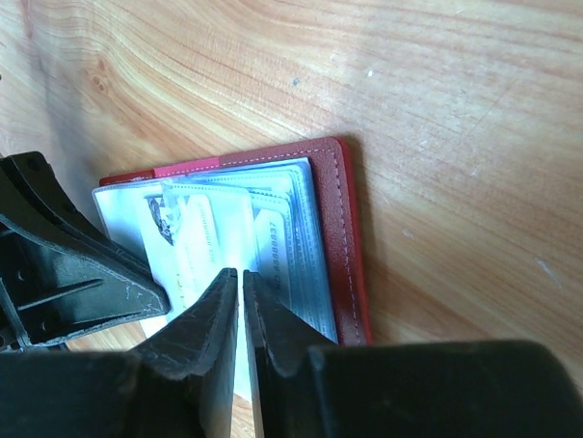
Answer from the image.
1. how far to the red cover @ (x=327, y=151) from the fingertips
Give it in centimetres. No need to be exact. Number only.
6
